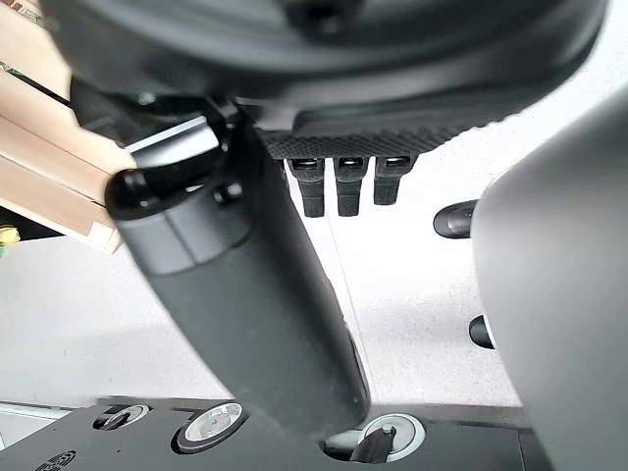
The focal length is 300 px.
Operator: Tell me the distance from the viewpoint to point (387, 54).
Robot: 4.9 centimetres
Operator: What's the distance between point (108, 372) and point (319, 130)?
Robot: 144.3 centimetres
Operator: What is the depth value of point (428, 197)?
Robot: 53.5 centimetres
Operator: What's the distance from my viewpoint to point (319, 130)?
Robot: 7.1 centimetres
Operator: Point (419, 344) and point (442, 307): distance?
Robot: 9.1 centimetres
